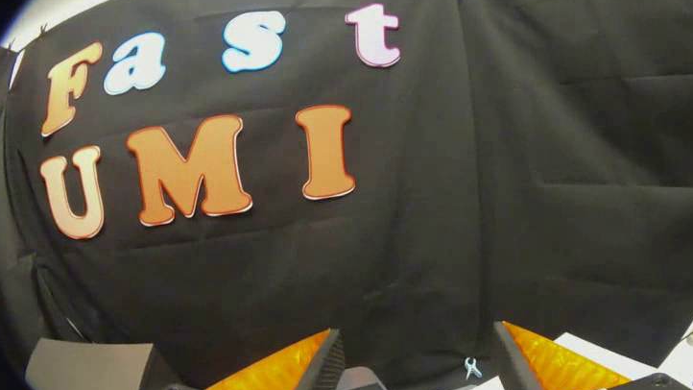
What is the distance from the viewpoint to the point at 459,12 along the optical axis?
1.03m

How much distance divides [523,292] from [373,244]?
1.990ft

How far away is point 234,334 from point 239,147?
72.8 cm

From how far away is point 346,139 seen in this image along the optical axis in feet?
3.26

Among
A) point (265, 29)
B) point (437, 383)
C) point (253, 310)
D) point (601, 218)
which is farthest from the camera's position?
point (437, 383)

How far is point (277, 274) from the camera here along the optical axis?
1.00 m

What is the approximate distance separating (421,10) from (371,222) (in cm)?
93.5

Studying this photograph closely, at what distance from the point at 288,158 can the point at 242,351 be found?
0.80 m

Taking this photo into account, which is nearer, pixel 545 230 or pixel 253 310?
pixel 545 230

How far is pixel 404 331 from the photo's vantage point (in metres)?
1.14

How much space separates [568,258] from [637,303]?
1.015 feet

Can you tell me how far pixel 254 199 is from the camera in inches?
37.51

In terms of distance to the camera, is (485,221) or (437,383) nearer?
(485,221)

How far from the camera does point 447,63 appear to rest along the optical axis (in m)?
1.03

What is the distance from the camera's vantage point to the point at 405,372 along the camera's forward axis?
1.18m

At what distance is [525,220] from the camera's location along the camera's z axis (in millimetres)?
947

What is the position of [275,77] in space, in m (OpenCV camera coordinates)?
(-0.238, -0.418, 0.915)

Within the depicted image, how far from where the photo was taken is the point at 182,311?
0.93 m

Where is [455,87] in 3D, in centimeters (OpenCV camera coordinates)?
(38.0, -45.8, 104.4)

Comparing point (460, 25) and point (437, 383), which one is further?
point (437, 383)

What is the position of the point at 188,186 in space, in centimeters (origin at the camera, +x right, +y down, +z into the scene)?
(-49.8, -3.3, 89.8)

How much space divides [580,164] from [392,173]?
2.005 ft

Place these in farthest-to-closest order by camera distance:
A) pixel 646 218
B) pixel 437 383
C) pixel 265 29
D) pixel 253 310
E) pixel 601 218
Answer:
1. pixel 437 383
2. pixel 253 310
3. pixel 265 29
4. pixel 601 218
5. pixel 646 218
